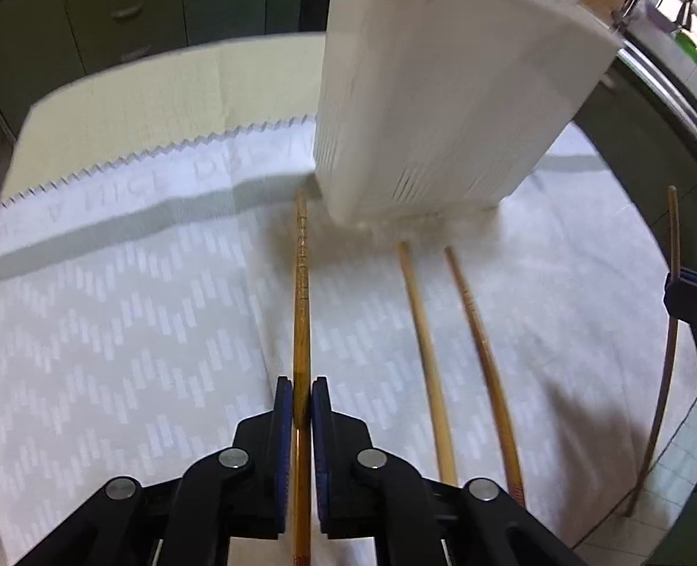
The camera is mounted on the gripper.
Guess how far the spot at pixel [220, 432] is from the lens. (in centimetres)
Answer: about 14.9 cm
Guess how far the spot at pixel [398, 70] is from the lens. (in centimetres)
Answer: about 11.1 cm
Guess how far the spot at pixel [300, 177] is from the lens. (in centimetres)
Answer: about 22.2 cm
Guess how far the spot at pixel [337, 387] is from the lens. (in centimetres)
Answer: about 17.1 cm
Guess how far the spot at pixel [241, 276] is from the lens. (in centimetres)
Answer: about 18.5 cm
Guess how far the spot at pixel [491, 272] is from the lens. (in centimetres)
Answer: about 22.0 cm
